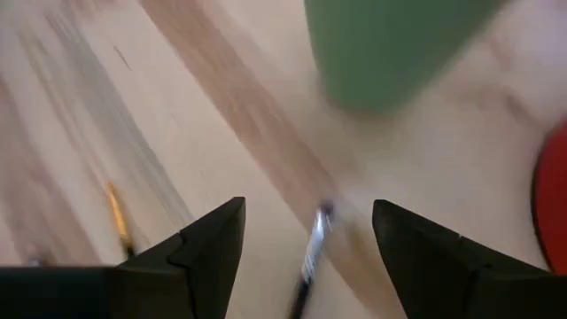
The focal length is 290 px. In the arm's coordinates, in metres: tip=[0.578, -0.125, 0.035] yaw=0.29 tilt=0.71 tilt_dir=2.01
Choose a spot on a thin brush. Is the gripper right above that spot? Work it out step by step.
Thin brush: pixel (312, 252)
Where the gripper would land: (314, 224)
Error right in the image: about -0.002 m
Error up in the image: about -0.014 m
Image right, in the arm's axes = (cos(yaw), sin(yaw)) = (cos(0.29), sin(0.29)) = (0.958, 0.286)
Image up, in the arm's axes = (-sin(yaw), cos(yaw)) = (-0.286, 0.958)
Move = error right * image right + error up * image up = -0.002 * (0.958, 0.286) + (-0.014) * (-0.286, 0.958) = (0.002, -0.014) m
New position = tip + move = (0.578, -0.125) + (0.002, -0.014) = (0.580, -0.139) m
Length of the move = sqrt(0.002^2 + (-0.014)^2) = 0.014 m
Lined up (within 0.02 m)? 0.014 < 0.02, so yes
